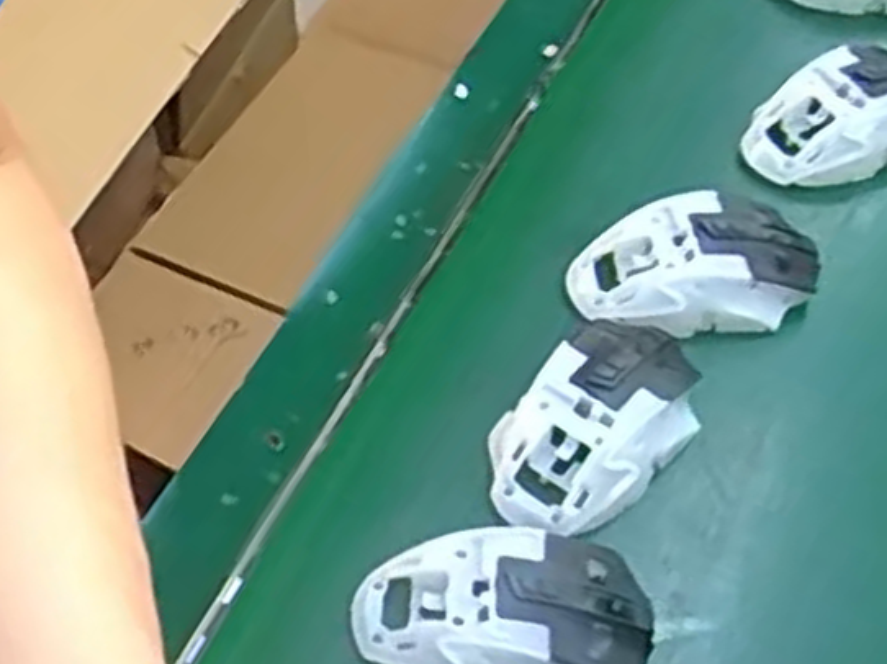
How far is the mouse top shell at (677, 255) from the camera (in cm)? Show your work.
Opposite edges: (564, 277), (820, 261)
Actual span ≈ 12.4 cm
Span in pixels = √((820 − 564)² + (277 − 261)²) = 256 px
Focal length ≈ 1180 px
Distance = focal length × actual span / span in pixels = 1180 × 12.4 / 256 = 57.2 cm
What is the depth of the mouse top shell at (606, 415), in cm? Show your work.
Opposite edges: (671, 336), (507, 523)
Actual span ≈ 11.0 cm
Span in pixels = √((671 − 507)² + (523 − 336)²) = 249 px
Distance = focal length × actual span / span in pixels = 1180 × 11.0 / 249 = 52.1 cm
